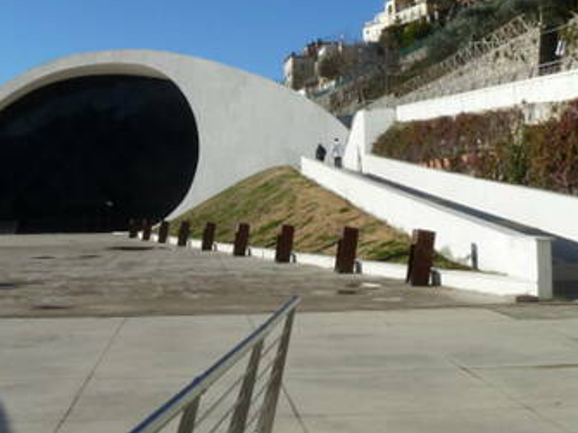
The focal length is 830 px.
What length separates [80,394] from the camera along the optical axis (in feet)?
20.5

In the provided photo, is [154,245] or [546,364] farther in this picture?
[154,245]

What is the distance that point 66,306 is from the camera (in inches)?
467

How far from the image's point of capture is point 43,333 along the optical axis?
929 centimetres

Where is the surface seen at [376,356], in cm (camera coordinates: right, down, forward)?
(79, 127, 764)

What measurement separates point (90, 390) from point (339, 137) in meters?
30.9

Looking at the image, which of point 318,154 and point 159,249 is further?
point 318,154

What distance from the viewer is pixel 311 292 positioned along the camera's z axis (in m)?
12.9

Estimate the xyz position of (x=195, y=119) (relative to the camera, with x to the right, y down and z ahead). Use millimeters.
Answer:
(-4846, -5019, 42502)

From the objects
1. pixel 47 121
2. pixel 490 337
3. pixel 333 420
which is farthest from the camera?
pixel 47 121

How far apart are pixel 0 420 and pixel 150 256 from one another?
17077 mm

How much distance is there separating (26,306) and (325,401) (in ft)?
23.7

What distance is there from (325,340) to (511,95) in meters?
16.6

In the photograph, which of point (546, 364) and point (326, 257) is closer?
point (546, 364)

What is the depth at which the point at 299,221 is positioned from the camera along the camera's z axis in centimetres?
2313

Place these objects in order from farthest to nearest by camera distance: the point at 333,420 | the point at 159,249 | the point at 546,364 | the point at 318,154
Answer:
the point at 318,154 → the point at 159,249 → the point at 546,364 → the point at 333,420

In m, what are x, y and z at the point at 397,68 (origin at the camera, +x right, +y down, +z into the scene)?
(7.92, -10.89, 60.95)

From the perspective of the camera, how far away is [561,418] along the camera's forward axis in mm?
5339

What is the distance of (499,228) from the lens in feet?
43.7

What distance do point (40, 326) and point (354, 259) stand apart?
7447 mm

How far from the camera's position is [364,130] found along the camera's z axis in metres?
32.1

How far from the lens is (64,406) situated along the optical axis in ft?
19.3

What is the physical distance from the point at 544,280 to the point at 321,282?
4.04 m
